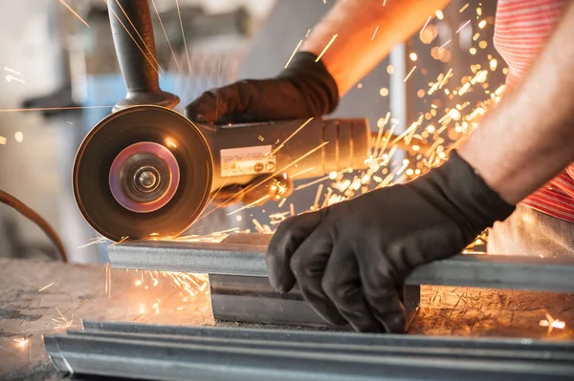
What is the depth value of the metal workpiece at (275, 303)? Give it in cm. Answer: 67.0
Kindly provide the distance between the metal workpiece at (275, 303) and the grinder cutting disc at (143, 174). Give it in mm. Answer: 174
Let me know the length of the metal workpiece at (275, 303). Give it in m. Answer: 0.163
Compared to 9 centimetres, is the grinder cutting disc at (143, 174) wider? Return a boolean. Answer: true
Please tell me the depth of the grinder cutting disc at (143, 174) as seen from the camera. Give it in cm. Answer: 74.7
